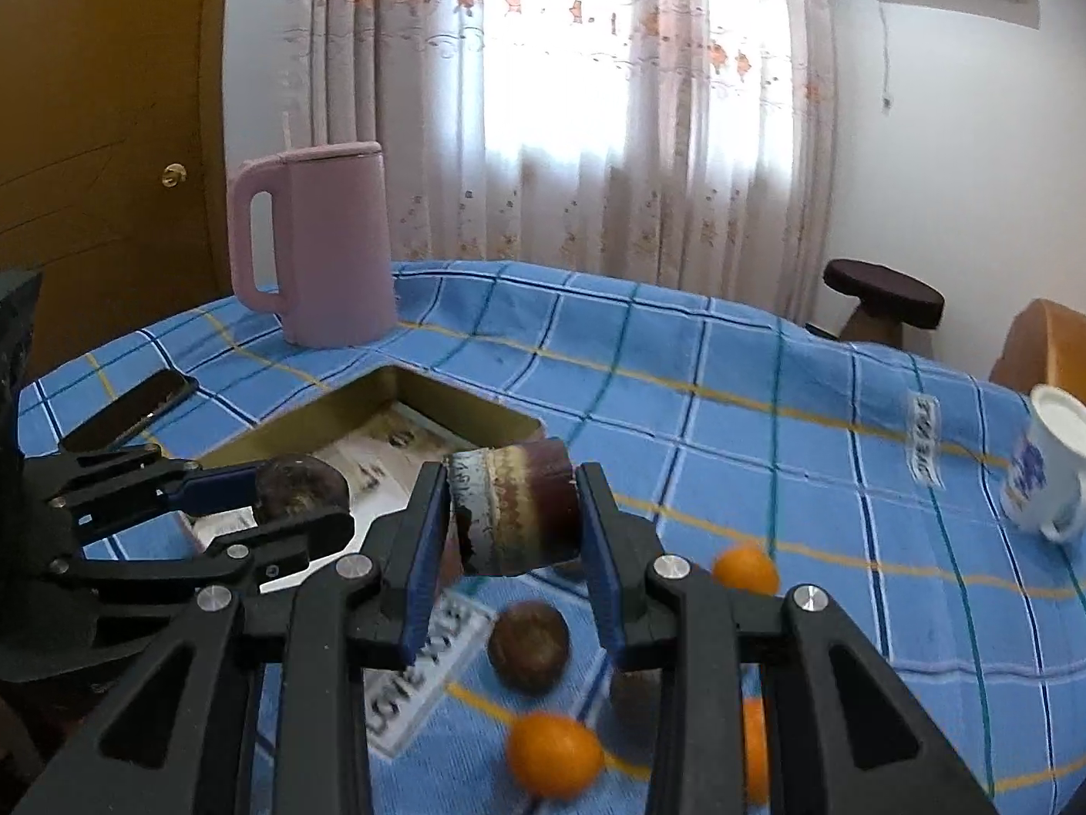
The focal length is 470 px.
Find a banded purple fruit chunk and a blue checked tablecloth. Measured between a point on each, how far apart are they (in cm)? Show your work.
Banded purple fruit chunk: at (514, 510), depth ≈ 10.3 cm
Blue checked tablecloth: at (734, 409), depth ≈ 37.2 cm
Gap across the image ≈ 19.4 cm
Depth gap = 37.2 - 10.3 = 26.9 cm
Distance = sqrt(gap across the image^2 + depth gap^2) = sqrt(19.4^2 + 26.9^2) = 33.2 cm
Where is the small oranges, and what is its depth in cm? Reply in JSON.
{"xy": [554, 754], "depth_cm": 12.2}
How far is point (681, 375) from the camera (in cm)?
41.0
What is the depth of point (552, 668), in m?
0.168
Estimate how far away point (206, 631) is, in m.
0.055
